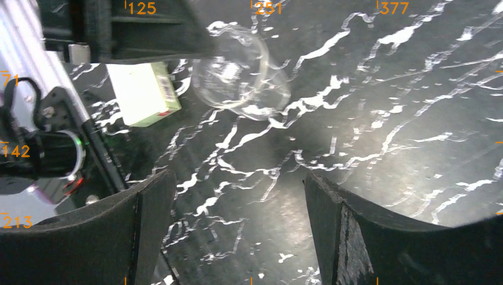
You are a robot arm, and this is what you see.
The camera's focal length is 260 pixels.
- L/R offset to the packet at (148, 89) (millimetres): 106 left
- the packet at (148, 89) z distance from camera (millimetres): 286
